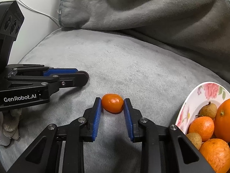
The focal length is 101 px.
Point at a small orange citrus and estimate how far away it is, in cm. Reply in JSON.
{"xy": [112, 103], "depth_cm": 11.4}
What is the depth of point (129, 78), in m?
0.153
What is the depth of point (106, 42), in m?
0.216
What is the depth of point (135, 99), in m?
0.131
